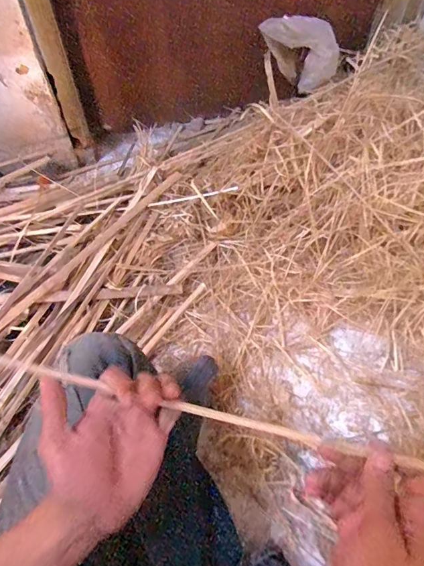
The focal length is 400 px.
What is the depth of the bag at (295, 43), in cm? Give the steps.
Edge pixels: (272, 17), (310, 93)
Actual span ≈ 21.1 cm
Span in the image = √((310 − 272)² + (93 − 17)²) = 85 px
Depth = focal length × actual span ÷ span in the image = 400 × 21.1 ÷ 85 = 99.3 cm
